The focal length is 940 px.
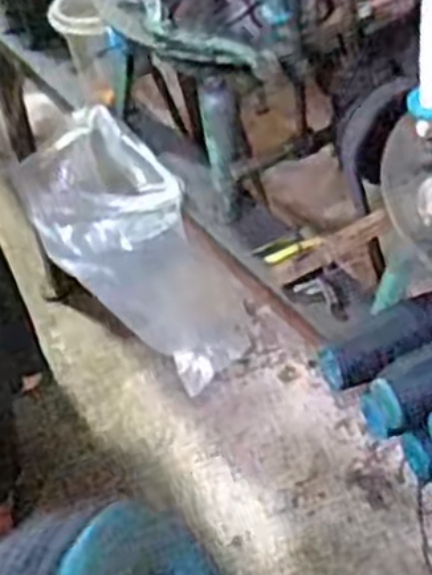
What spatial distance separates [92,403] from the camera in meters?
1.947

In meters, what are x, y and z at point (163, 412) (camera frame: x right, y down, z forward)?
(-0.105, 0.253, 1.902)

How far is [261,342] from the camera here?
1.980 meters

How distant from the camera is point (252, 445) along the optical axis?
1803 millimetres

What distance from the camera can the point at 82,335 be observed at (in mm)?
2058

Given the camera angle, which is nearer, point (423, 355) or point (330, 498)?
point (423, 355)

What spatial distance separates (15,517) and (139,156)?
0.764 metres

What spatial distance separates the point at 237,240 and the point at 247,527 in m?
0.683

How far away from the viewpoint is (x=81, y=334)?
2063mm

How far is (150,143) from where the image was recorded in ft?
4.450

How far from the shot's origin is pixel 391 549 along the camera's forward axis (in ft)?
5.126

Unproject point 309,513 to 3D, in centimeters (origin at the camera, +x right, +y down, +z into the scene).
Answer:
(16.7, 40.6, 166.1)

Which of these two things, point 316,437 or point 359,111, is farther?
point 316,437

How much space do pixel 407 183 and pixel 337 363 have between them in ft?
0.608

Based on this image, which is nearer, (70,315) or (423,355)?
(423,355)

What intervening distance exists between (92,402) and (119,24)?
3.214 feet

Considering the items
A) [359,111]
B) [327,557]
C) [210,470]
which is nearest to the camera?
[359,111]

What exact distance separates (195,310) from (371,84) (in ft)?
1.665

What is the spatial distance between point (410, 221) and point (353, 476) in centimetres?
98.8

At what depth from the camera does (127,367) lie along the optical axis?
1.991 m

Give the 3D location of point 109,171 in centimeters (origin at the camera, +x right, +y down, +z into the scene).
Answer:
(-15.1, -16.5, 137.9)

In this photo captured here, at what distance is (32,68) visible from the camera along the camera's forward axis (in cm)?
160.9

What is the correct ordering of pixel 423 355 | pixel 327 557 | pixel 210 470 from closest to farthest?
pixel 423 355 → pixel 327 557 → pixel 210 470
